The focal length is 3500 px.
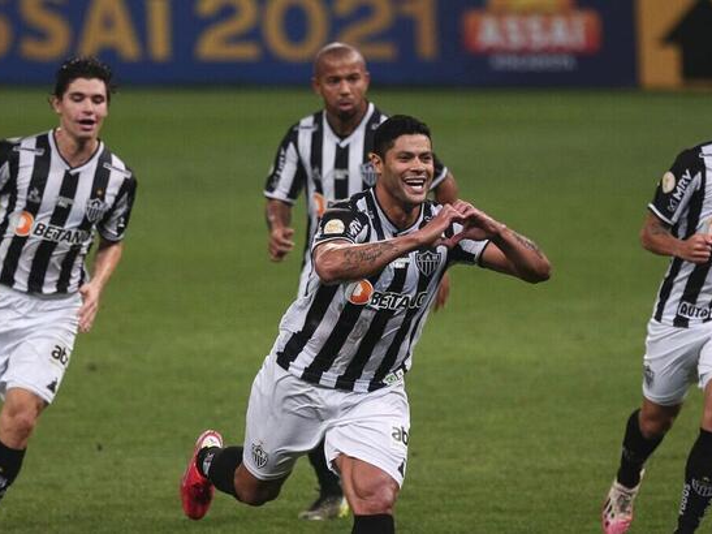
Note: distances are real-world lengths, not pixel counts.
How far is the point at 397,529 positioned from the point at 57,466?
309cm

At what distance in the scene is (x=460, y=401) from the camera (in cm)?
2348

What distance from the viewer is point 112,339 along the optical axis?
90.0ft

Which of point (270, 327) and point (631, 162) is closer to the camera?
point (270, 327)

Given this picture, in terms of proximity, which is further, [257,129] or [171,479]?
[257,129]

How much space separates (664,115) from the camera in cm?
5480

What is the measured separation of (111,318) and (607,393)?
6375mm

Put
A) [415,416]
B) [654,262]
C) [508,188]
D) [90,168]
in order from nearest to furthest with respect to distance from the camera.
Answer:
1. [90,168]
2. [415,416]
3. [654,262]
4. [508,188]

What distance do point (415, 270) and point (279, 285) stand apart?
16944 mm

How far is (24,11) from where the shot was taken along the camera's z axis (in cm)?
6014

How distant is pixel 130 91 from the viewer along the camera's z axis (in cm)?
6126

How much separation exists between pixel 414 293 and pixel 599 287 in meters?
16.5

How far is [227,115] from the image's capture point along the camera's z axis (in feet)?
183

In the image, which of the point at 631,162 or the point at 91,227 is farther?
the point at 631,162

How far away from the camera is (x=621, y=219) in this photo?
38461 millimetres

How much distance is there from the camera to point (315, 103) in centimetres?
5638

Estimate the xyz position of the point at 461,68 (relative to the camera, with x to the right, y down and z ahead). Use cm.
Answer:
(184, -347, 6109)

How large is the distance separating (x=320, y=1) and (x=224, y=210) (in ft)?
67.4

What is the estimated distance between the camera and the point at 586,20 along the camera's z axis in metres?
59.6

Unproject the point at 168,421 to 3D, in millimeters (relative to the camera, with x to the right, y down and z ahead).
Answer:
(-1200, 988, 22409)

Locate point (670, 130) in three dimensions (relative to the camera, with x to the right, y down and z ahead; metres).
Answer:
(4.60, -1.99, 51.11)

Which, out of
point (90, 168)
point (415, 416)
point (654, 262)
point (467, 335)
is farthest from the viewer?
point (654, 262)

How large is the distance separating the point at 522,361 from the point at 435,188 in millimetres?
5957
